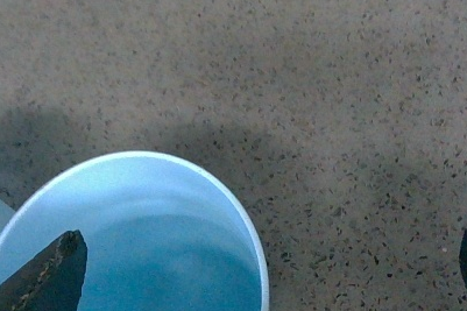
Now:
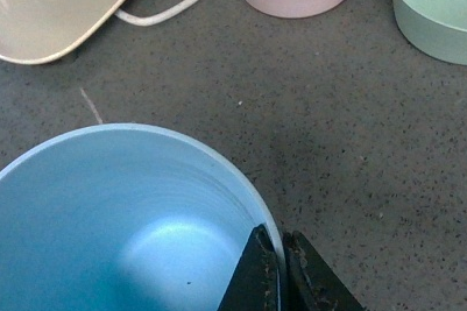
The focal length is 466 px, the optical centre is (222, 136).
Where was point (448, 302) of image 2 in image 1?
[254, 185]
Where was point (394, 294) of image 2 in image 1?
hidden
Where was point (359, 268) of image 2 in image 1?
hidden
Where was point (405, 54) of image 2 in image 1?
out of view
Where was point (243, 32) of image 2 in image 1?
out of view
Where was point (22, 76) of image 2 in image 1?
out of view
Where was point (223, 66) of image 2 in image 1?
out of view
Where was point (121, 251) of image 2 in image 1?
out of view
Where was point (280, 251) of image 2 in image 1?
on the gripper
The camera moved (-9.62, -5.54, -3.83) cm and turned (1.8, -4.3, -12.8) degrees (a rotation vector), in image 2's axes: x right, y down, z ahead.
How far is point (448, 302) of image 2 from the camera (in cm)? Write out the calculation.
In image 1: (254, 185)
Lens distortion: small
Without the rotation = (254, 185) rotated by (-1.8, 4.3, 12.8) degrees = (276, 210)
Disparity in x = 276 - 448 = -172 px
Pixels from centre = 276 - 222 = 54 px
Depth = (focal length * move right - pixels from centre * move ahead) / disparity = (466 * (-9.62) - 54 * (-3.83)) / (-172) = (-4482.92 - (-206.82)) / (-172) = -4276.1 / (-172) = 24.9 cm
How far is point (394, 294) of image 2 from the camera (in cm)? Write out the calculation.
In image 1: hidden, so can't triangulate
Depth by eye ~ 25.0 cm
